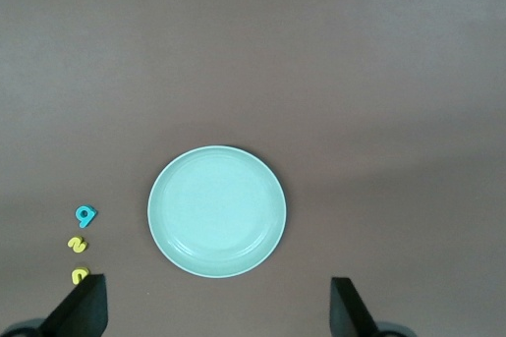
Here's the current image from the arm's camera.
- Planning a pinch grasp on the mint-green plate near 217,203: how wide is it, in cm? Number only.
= 19.7
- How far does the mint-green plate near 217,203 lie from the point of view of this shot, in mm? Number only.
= 565
